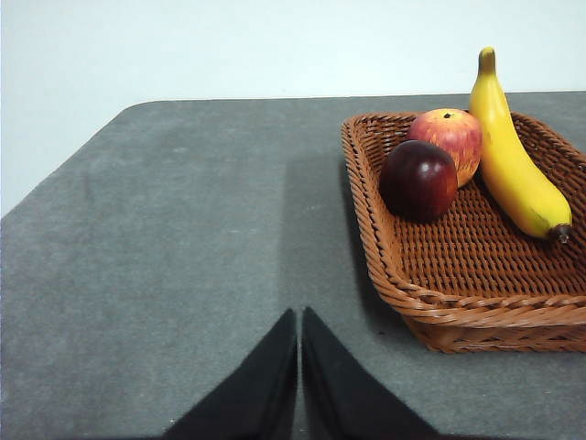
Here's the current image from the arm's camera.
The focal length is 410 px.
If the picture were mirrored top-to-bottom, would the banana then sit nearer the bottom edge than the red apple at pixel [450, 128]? no
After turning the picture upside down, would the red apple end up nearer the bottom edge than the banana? yes
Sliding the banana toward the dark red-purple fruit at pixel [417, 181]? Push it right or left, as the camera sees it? left
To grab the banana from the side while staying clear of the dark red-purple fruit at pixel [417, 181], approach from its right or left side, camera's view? right
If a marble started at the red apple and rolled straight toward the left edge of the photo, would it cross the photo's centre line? yes
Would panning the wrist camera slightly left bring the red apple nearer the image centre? no
